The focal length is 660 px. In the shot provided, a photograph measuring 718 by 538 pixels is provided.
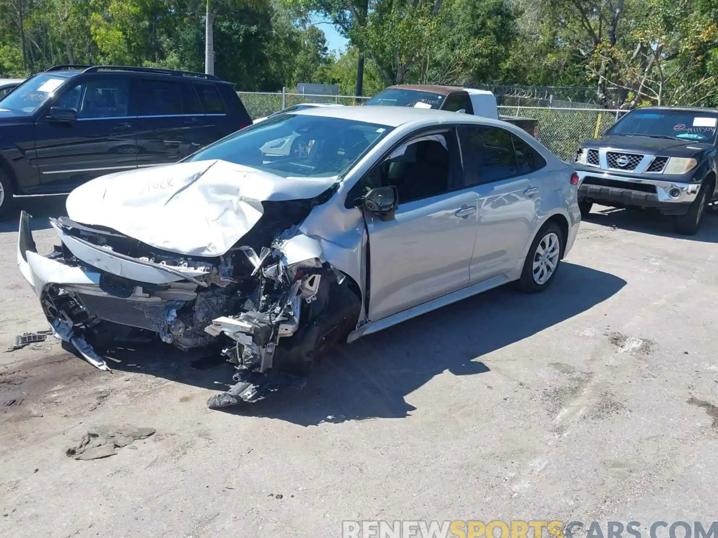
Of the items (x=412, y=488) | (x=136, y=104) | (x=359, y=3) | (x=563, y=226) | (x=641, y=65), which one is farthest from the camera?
(x=359, y=3)

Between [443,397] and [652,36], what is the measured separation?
61.9ft

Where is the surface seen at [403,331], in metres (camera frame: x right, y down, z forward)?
(0.38, 0.53, 5.54)

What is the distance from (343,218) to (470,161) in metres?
1.67

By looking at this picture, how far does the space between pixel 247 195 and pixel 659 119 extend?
934 centimetres

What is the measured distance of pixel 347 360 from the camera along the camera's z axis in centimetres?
492

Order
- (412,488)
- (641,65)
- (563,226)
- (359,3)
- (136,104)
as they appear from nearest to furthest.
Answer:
(412,488), (563,226), (136,104), (641,65), (359,3)

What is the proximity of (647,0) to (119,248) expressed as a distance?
23.6 metres

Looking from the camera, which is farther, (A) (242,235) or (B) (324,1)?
(B) (324,1)

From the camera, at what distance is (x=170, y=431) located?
3.83 metres

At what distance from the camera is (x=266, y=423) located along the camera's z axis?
157 inches

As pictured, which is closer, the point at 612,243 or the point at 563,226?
the point at 563,226

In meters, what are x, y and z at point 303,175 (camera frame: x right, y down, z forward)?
(-0.40, -0.68, 4.75)

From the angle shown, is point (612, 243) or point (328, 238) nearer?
point (328, 238)

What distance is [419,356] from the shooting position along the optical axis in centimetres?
510

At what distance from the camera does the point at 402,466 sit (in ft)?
12.0

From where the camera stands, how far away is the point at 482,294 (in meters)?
6.67

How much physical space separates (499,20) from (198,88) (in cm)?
2441

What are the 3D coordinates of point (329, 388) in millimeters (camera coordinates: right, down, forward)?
(-204, 817, 4466)

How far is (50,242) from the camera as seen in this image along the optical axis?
7.75m

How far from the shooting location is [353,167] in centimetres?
466

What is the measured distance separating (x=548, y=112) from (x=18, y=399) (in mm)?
14430

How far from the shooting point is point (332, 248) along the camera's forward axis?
14.0ft
